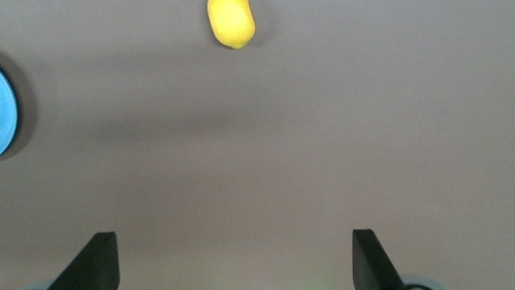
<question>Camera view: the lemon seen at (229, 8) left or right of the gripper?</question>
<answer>Left</answer>
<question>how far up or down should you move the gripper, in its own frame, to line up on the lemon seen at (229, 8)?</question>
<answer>12.3 centimeters up</answer>
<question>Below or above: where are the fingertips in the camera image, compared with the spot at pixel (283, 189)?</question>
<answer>Below</answer>
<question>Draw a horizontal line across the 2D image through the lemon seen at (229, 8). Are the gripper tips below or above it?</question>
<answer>Below</answer>
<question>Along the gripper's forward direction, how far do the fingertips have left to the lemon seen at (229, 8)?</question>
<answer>36.8 centimeters</answer>
